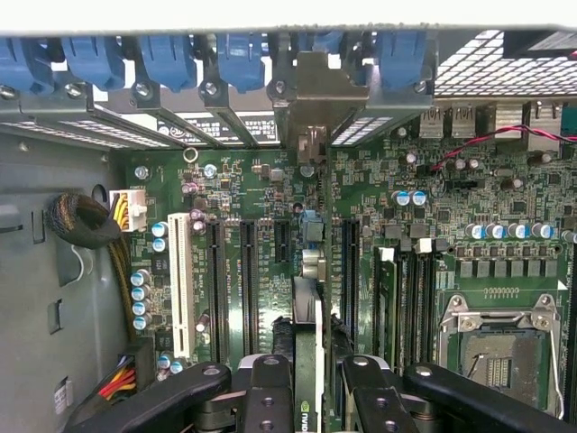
The estimated depth of the surface at x=567, y=253 from the camera is 8.5 inches.
The camera's distance to the surface at x=185, y=138 comes out to 7.1 inches.
Seen from the camera, of the motherboard @ x=271, y=262 and the gpu @ x=306, y=360 the further one is the motherboard.
The surface at x=266, y=264 appears at a camera distance of 8.6 inches.
